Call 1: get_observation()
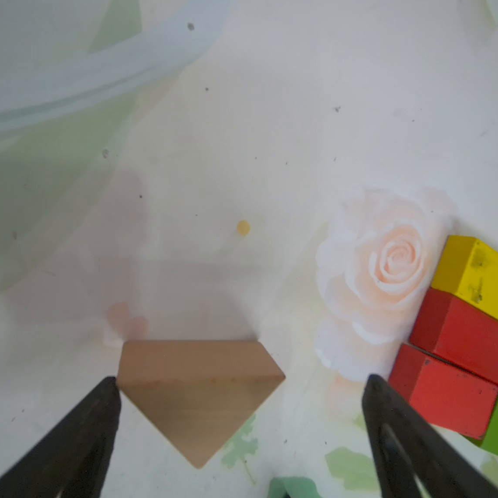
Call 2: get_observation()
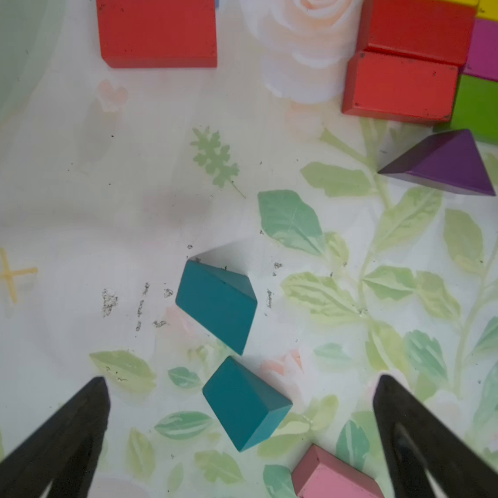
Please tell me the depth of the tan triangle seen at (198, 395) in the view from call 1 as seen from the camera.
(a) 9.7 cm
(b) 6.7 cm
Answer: a
